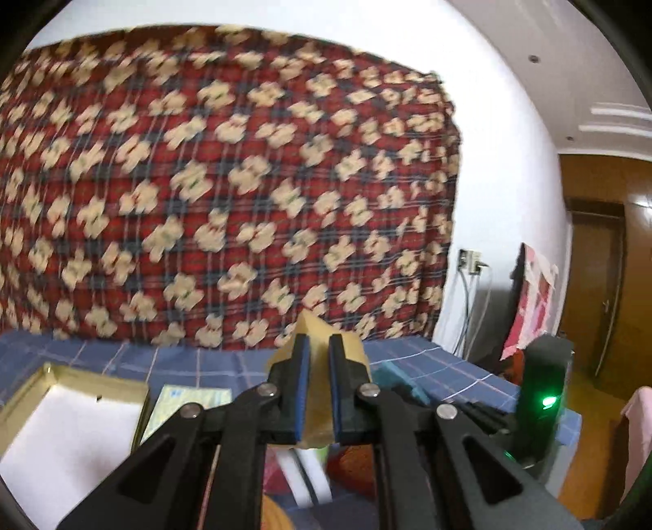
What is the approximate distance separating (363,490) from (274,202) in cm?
48.8

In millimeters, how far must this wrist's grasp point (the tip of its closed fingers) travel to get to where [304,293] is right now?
427

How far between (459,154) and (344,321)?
626mm

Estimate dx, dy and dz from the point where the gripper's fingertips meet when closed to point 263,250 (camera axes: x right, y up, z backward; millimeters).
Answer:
(-109, 92, -353)

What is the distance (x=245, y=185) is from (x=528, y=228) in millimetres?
1452

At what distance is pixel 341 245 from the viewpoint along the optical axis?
1.884ft

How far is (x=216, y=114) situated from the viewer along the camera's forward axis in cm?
38.7

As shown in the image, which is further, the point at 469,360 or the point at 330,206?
the point at 469,360

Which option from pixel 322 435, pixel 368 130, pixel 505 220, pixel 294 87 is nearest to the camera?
pixel 322 435

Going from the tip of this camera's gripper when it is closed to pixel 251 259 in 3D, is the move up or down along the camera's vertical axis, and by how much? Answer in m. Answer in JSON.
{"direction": "up", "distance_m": 0.074}

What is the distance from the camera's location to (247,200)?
443 millimetres

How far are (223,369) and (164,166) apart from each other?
384 millimetres

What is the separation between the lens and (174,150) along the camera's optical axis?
1.163 ft

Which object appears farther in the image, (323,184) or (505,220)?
(505,220)

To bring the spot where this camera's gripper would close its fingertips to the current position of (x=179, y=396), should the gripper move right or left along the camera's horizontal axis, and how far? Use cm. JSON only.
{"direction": "left", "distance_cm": 16.3}

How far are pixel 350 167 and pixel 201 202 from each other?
0.34m

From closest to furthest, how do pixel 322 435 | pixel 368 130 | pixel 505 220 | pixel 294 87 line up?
pixel 322 435 < pixel 294 87 < pixel 368 130 < pixel 505 220

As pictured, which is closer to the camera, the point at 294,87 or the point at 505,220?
the point at 294,87

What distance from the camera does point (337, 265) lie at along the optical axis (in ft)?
1.90

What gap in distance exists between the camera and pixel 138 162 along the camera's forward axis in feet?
1.07

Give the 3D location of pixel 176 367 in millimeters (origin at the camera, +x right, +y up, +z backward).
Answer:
(-255, -159, -375)

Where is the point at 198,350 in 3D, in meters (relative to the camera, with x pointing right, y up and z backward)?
(-0.246, -0.146, -0.452)

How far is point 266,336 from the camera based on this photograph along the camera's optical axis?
1.757ft

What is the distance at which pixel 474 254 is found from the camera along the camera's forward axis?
0.83 m

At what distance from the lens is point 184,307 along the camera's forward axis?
0.43 meters

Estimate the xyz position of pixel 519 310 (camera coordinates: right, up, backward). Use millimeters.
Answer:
(786, -122, -736)

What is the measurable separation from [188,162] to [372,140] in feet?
1.44
